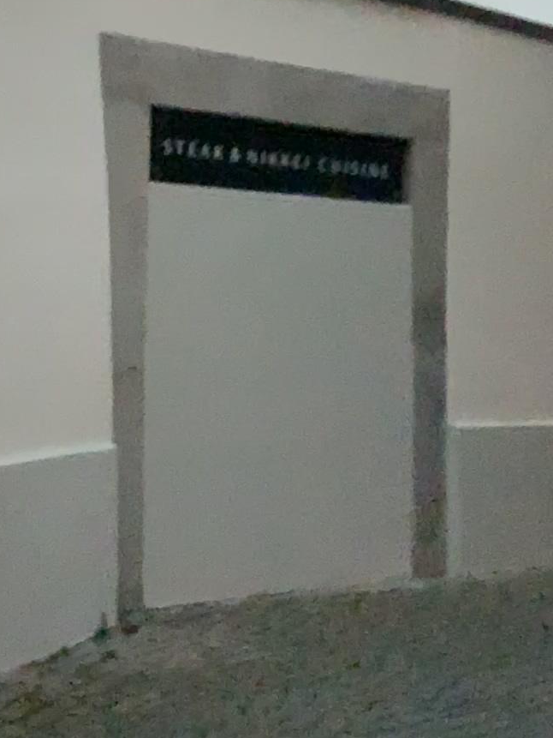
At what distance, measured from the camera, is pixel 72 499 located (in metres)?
4.62

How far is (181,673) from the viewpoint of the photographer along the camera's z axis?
431 cm

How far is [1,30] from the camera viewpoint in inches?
168

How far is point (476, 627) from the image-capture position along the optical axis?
5.15 meters

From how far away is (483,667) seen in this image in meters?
4.57

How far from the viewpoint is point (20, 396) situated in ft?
14.2
